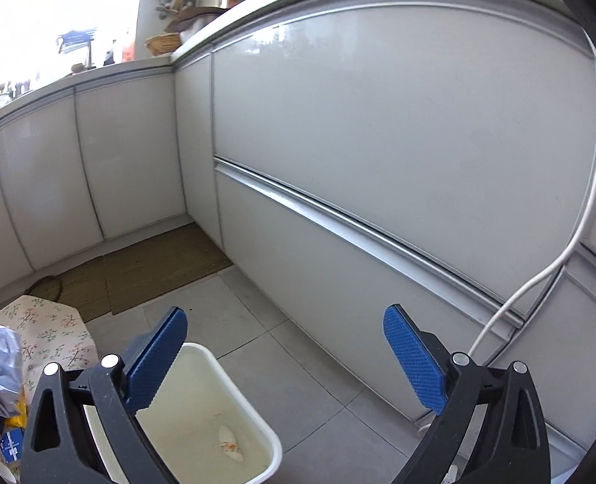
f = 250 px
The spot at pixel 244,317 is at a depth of 0.67 m.
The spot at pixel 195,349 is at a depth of 0.30 m.
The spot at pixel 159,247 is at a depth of 0.91 m.
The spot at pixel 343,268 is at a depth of 0.37 m.
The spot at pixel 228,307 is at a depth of 0.70 m.
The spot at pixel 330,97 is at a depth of 0.28 m.
